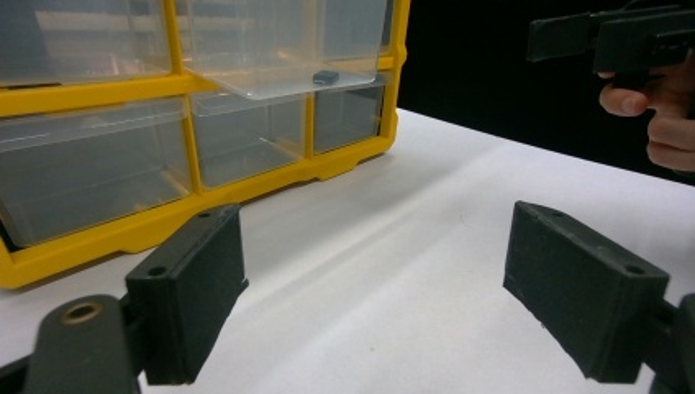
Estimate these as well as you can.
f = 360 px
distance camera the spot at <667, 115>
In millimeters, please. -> approx. 241mm
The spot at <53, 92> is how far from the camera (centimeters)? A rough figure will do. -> approx. 20cm
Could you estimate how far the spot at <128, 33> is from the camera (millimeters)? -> approx. 219mm
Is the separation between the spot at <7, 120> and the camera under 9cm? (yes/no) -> no
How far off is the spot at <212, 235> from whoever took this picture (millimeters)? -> approx. 84mm
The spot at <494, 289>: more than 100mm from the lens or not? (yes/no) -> yes
